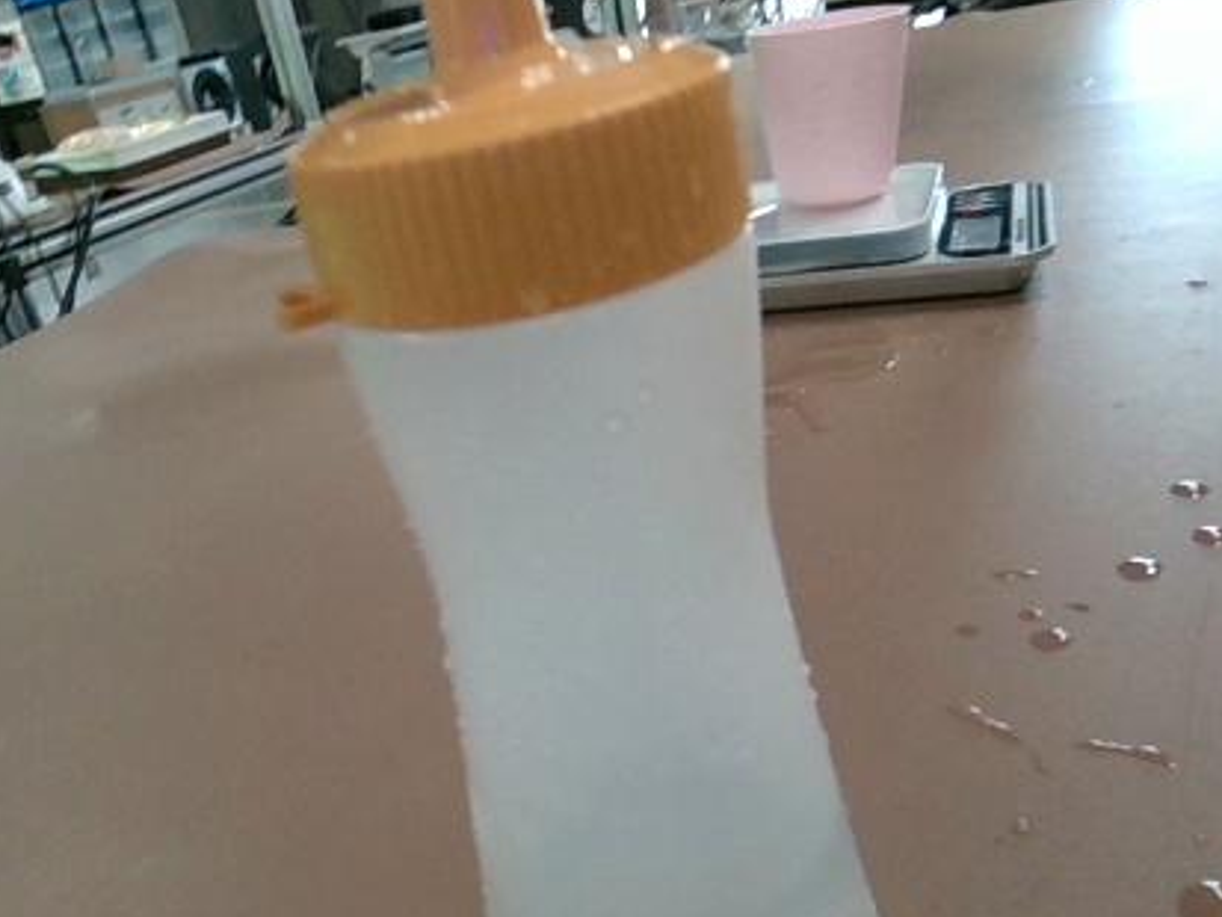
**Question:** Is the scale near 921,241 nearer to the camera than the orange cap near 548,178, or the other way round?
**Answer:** the orange cap

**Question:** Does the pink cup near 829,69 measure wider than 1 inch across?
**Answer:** yes

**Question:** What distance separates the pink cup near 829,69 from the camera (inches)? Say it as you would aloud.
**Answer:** twenty-one inches

